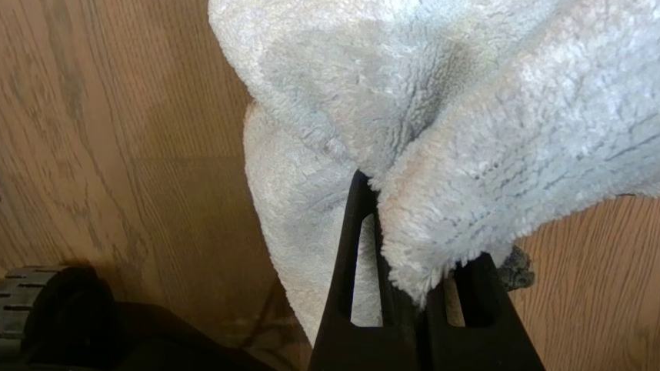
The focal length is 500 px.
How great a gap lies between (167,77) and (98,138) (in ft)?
0.312

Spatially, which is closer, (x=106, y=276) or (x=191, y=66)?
(x=191, y=66)

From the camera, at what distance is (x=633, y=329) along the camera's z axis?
52.6 centimetres

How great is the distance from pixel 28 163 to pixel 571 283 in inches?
22.43

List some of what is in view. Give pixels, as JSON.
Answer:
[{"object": "fluffy pale blue-white cloth", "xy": [522, 79]}]

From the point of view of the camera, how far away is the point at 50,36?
0.448 m

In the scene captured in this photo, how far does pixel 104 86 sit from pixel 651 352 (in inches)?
25.26

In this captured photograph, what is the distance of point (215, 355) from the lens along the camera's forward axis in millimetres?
518

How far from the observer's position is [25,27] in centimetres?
44.7

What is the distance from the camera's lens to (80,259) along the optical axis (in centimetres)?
54.0

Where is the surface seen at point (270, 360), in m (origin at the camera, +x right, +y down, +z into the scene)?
(-0.068, 0.202, 0.572)

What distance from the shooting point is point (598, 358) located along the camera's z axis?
54.5 cm

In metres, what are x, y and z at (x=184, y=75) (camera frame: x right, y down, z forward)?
(-0.130, -0.099, 0.452)

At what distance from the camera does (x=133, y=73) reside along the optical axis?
0.454 metres

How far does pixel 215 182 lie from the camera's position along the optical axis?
1.611 feet

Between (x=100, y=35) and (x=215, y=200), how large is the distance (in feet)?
0.586
